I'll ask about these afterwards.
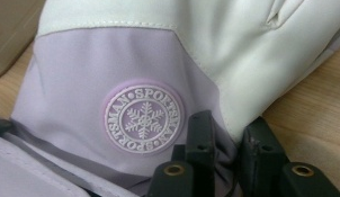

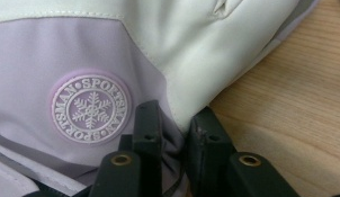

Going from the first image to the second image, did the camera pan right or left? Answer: Right.
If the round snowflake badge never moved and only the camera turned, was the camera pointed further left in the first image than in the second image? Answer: Yes.
